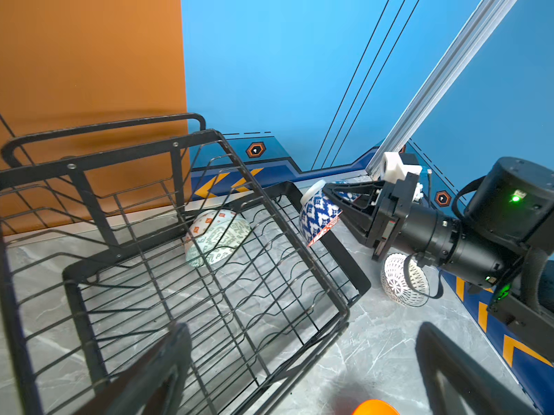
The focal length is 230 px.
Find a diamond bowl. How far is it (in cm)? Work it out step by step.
Pixel: (319, 215)
Opposite edges: (305, 193), (326, 232)
Size in the image = sqrt((326 - 305)^2 + (232 - 193)^2) = 44 px
Physical size: about 6.1 cm
Distance = focal length * physical size / size in the image = 230 * 6.1 / 44 = 31.9 cm
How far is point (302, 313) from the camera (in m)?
0.436
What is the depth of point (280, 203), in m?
0.570
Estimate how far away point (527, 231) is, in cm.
19.9
